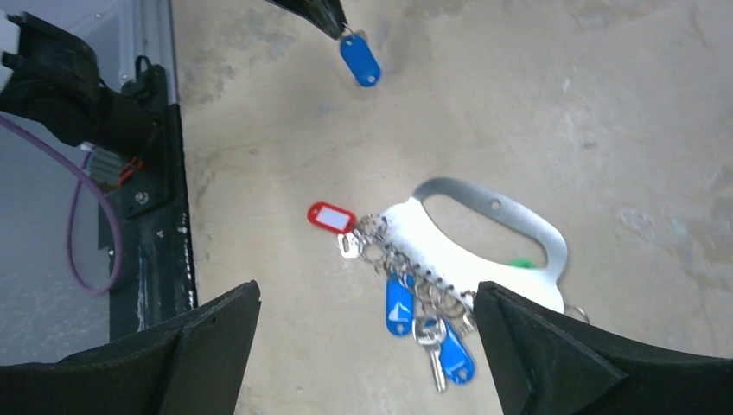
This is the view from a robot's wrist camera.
Question: In this image, which is closer: point (244, 127) or point (317, 291)? Tell me briefly.
Answer: Between point (244, 127) and point (317, 291), the one more in the foreground is point (317, 291).

Question: In this image, which is closer: point (580, 316) or point (355, 122)? Tell me briefly.
Answer: Between point (580, 316) and point (355, 122), the one more in the foreground is point (580, 316).

Question: In this image, which is closer: point (350, 122) or point (699, 60)? Tell me briefly.
Answer: Between point (350, 122) and point (699, 60), the one more in the foreground is point (699, 60).

Question: Less than 50 centimetres from the camera: is that where point (585, 183) is? Reply YES or NO.
Answer: YES

Question: Say how far point (355, 122) is from point (699, 60). In cm, please. Tell me briefly.
Answer: From point (355, 122) to point (699, 60) it is 26.1 centimetres.

